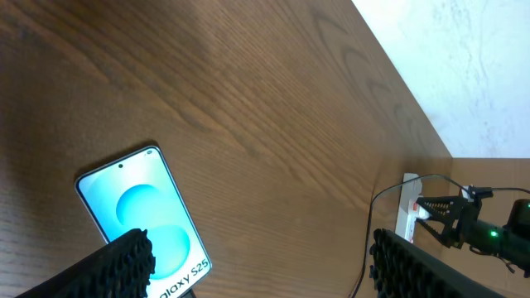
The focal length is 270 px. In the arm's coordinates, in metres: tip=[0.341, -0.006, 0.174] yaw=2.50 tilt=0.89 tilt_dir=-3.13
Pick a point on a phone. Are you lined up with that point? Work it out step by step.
Phone: at (127, 190)
Spot straight below the gripper: (117, 193)
Offset right in the picture ≈ 0.009 m
Offset up in the picture ≈ 0.002 m
Picture right, in the arm's axes = (cos(yaw), sin(yaw)) = (cos(2.50), sin(2.50)) = (-0.801, 0.598)
Picture up, in the arm's axes = (-sin(yaw), cos(yaw)) = (-0.598, -0.801)
Move = offset right × picture right + offset up × picture up = 0.009 × (-0.801, 0.598) + 0.002 × (-0.598, -0.801) = (-0.008, 0.004) m
New position = tip + move = (0.341, -0.006) + (-0.008, 0.004) = (0.333, -0.002) m
Distance to move = √((-0.008)² + 0.004²) = 0.009 m
Lined up (within 0.02 m)? 0.009 < 0.02, so yes
